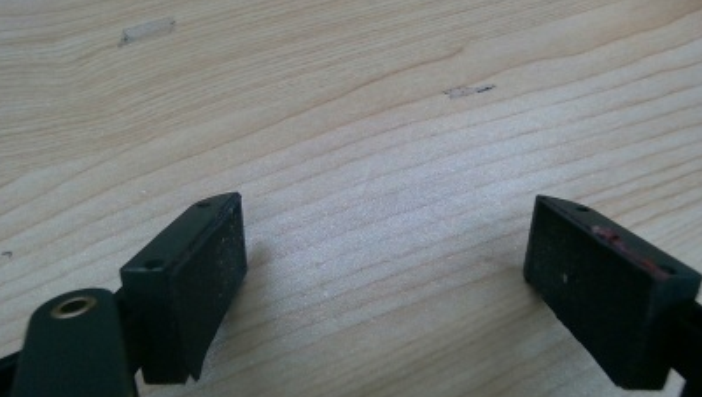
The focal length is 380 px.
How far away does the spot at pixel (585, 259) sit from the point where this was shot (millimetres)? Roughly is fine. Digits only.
71

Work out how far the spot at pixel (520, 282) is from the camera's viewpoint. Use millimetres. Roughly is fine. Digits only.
106

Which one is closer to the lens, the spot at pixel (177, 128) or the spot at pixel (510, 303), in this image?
spot at pixel (510, 303)

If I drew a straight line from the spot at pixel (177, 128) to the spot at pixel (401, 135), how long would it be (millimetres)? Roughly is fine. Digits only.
76

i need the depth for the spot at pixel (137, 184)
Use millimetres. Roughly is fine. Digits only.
118

